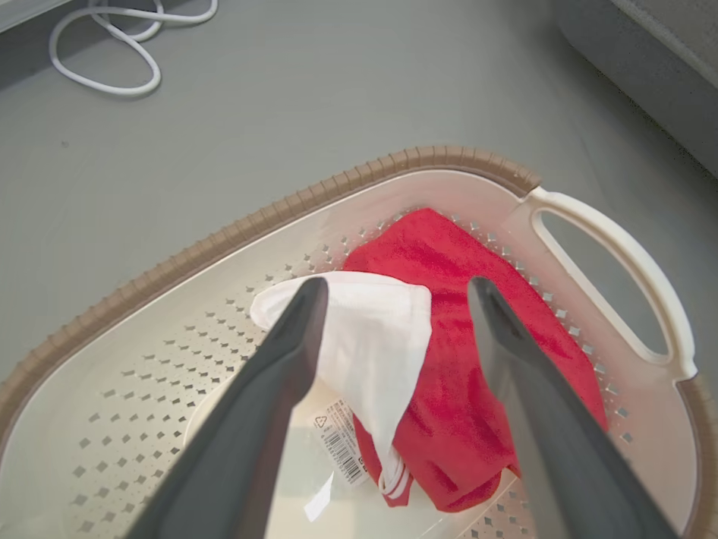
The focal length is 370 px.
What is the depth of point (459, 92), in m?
0.41
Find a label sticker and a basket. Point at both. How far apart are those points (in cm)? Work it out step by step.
Label sticker: at (331, 422), depth ~ 28.1 cm
Basket: at (78, 439), depth ~ 17.5 cm
Difference in the image plane ~ 11.0 cm
Depth difference = 28.1 - 17.5 = 10.6 cm
Distance = sqrt(difference in the image plane**2 + depth difference**2) = sqrt(11.0**2 + 10.6**2) = 15.3 cm
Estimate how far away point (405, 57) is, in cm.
42.4
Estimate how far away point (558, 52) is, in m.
0.45
